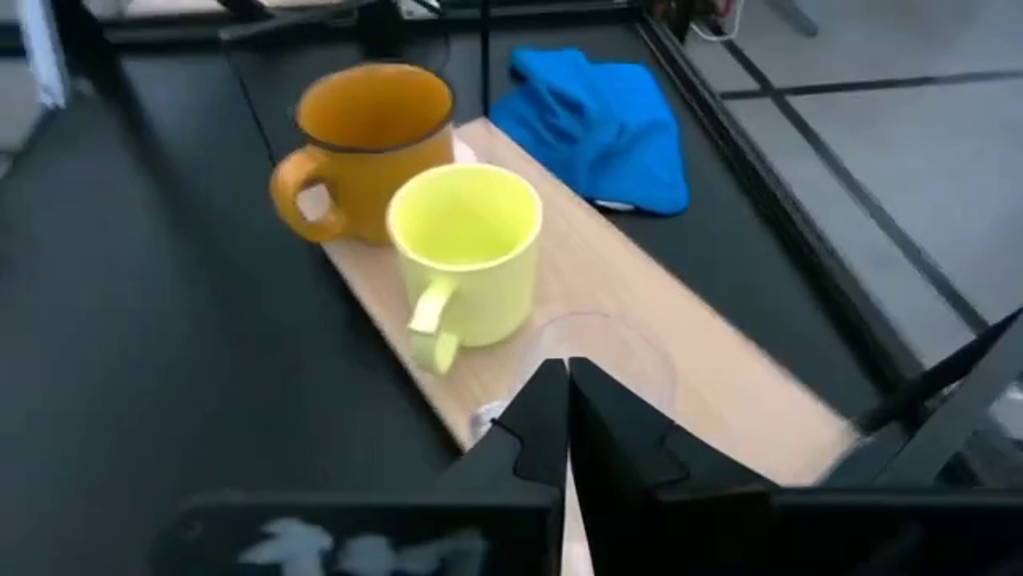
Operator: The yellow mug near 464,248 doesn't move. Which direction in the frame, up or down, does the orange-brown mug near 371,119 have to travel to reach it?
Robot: down
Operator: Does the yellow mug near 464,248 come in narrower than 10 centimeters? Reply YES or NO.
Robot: YES
